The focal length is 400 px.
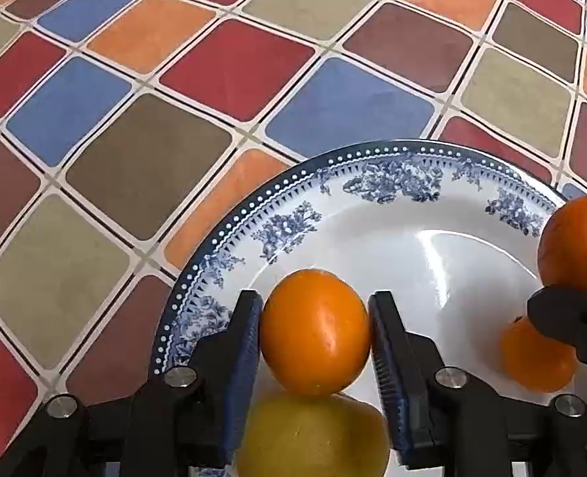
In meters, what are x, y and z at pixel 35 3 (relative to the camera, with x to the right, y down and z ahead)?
(-0.229, -0.194, 0.251)

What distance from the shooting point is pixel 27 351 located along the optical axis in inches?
6.05

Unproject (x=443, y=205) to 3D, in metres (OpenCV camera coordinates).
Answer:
(0.067, -0.014, 0.170)

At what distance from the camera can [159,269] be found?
0.17 meters

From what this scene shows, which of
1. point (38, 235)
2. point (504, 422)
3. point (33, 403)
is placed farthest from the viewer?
point (38, 235)

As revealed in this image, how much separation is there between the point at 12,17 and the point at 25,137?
6.34 inches

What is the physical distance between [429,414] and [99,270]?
151 millimetres

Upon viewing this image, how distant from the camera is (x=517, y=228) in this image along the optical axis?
0.17 meters

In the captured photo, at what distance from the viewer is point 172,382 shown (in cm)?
7.8

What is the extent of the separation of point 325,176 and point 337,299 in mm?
77

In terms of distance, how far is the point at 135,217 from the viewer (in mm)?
179

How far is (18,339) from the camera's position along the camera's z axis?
15.5 cm

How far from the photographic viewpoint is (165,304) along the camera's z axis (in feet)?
0.54

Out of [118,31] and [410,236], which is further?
[118,31]

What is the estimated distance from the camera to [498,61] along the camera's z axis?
21.7 centimetres

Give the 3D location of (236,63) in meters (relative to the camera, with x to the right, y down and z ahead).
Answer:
(-0.033, -0.099, 0.214)

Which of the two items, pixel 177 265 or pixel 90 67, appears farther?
pixel 90 67

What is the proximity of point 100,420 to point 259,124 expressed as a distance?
160 millimetres

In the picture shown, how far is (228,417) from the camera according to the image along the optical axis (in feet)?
0.24

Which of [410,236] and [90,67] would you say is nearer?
[410,236]

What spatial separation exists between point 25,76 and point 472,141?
0.29m

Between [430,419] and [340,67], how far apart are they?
0.635ft

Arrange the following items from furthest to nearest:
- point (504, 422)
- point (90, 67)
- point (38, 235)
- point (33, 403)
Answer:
1. point (90, 67)
2. point (38, 235)
3. point (33, 403)
4. point (504, 422)
